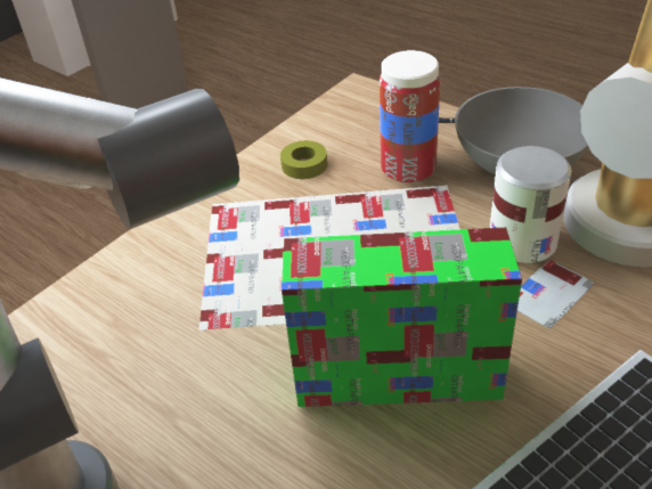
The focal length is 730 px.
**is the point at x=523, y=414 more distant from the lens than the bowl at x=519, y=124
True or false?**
False.

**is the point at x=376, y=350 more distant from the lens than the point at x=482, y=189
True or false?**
False.

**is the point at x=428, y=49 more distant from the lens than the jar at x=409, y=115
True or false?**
True.

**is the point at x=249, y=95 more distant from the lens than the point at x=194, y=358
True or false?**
True.

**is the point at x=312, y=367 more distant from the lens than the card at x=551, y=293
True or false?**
False.

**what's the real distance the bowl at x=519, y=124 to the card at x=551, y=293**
Approximately 0.295 meters.

